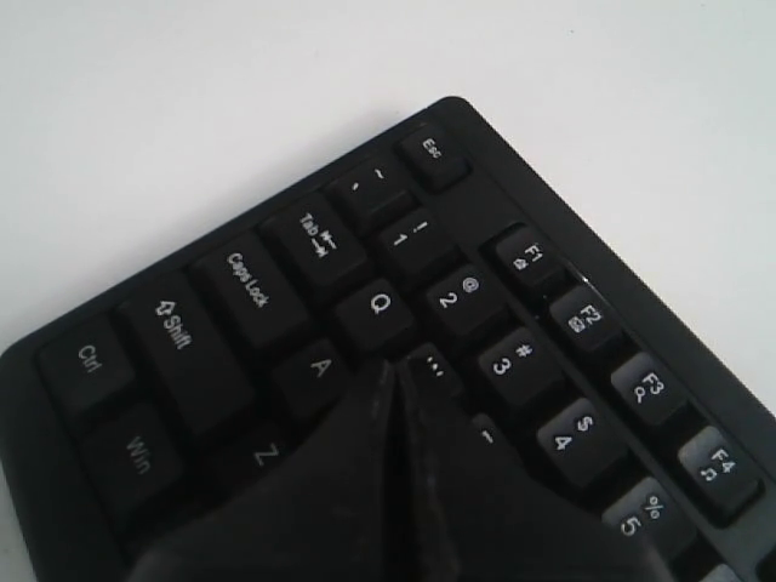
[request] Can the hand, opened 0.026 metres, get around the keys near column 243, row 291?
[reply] Yes
